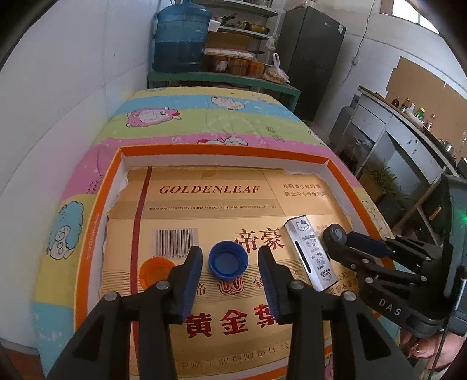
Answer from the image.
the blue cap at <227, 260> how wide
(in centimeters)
3.1 centimeters.
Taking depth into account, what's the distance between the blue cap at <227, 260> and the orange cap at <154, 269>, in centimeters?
5.7 centimeters.
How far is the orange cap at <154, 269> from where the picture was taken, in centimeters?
11.7 centimeters.
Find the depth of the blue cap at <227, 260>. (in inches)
5.4 inches.
